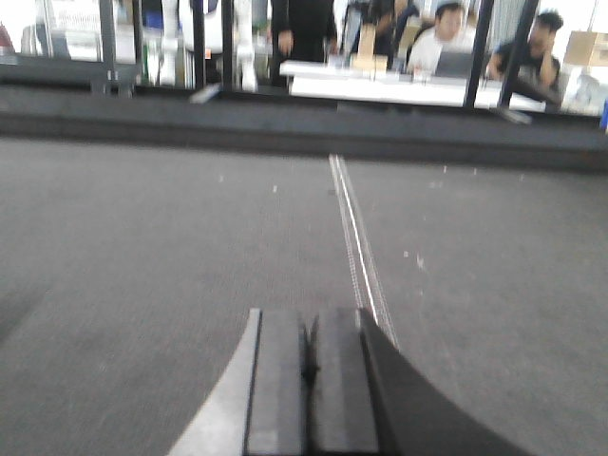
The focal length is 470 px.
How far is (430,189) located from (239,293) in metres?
0.439

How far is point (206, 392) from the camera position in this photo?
0.326 meters

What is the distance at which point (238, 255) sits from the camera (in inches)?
20.40

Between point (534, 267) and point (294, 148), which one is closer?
point (534, 267)

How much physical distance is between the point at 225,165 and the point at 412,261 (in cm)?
41.5

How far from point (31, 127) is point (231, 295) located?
2.259 ft

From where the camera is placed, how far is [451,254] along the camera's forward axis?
55.7 centimetres

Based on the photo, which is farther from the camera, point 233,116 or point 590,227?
point 233,116

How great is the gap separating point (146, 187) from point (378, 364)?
654 millimetres

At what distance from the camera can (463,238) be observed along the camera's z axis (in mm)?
603

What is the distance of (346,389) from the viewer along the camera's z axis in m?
0.086

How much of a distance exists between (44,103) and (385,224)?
0.698m

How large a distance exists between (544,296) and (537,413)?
0.178 metres

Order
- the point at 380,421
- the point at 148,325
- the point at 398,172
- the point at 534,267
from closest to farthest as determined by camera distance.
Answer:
the point at 380,421
the point at 148,325
the point at 534,267
the point at 398,172

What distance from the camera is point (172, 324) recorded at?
396 millimetres

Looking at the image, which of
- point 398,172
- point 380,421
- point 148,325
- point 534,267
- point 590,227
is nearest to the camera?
point 380,421

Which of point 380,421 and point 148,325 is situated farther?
point 148,325

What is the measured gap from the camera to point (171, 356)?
35.7 cm

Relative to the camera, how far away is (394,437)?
0.233ft

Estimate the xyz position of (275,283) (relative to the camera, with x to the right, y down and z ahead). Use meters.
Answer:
(-0.027, 0.071, 0.466)

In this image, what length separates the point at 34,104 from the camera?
898 millimetres

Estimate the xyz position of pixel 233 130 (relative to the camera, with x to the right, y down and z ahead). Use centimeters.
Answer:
(-13.5, -15.8, 90.9)

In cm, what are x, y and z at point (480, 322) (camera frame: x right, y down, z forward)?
(16.2, 10.1, 42.9)
